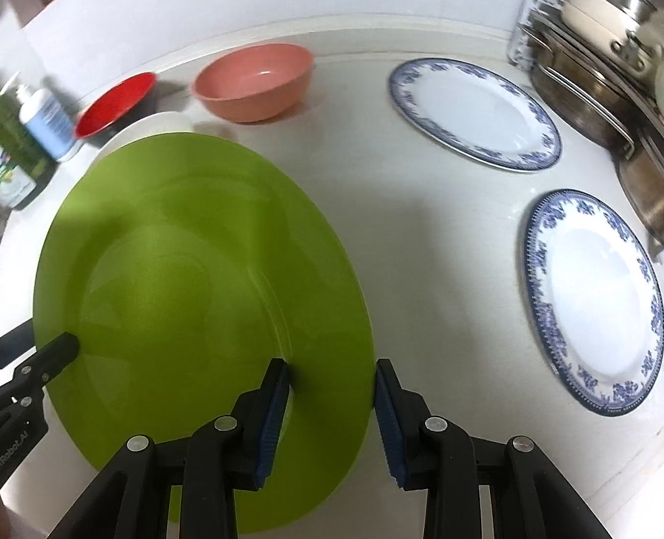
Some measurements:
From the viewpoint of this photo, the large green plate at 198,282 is 131 millimetres away.
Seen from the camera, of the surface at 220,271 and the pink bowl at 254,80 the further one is the pink bowl at 254,80.
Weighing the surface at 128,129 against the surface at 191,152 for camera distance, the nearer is the surface at 191,152.
